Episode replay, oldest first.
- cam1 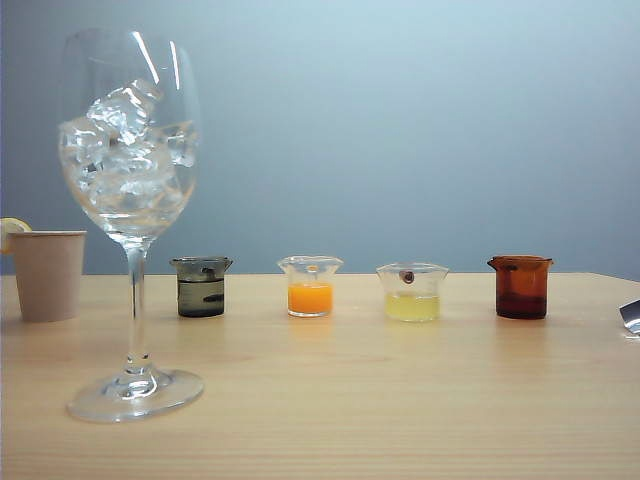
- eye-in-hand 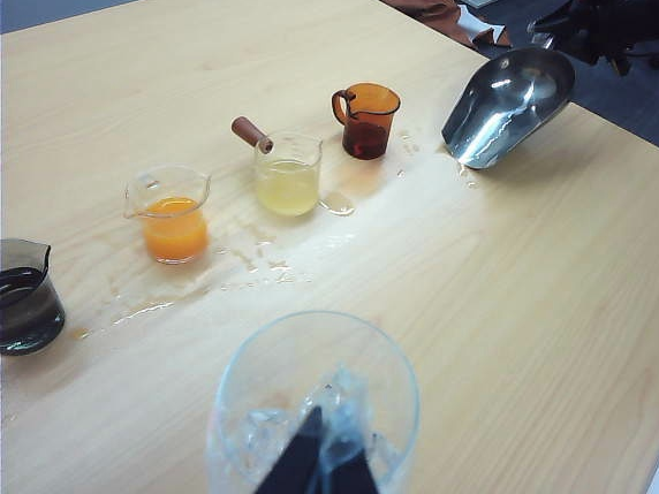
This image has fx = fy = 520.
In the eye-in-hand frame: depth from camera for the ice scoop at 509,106 60.2 centimetres
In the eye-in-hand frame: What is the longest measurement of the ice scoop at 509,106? 17.2 centimetres
